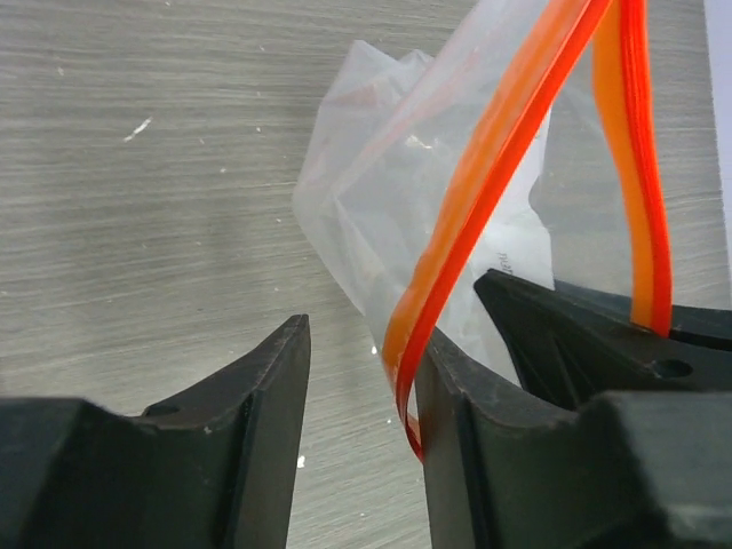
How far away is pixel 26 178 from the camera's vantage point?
281 mm

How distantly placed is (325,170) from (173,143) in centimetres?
11.1

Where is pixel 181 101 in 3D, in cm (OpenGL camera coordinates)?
(-13.3, 12.6, -31.9)

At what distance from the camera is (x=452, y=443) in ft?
0.268

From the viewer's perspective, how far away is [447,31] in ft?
1.350

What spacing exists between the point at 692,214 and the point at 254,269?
1.773 ft

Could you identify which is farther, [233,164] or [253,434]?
[233,164]

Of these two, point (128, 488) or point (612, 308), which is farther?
point (612, 308)

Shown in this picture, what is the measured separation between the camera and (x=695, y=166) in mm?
557

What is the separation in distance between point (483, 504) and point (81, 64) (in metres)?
0.354

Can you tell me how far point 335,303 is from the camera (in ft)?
1.184

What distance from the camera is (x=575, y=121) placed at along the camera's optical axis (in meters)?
0.476

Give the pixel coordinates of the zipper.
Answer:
(504,149)

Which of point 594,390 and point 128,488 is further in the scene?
point 594,390

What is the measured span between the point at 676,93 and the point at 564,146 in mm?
208

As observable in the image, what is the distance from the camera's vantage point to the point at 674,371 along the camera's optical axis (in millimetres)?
122

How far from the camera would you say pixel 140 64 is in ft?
1.012

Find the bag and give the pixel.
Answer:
[434,149]

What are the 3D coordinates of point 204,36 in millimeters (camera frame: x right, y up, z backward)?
(-119, 177, -326)
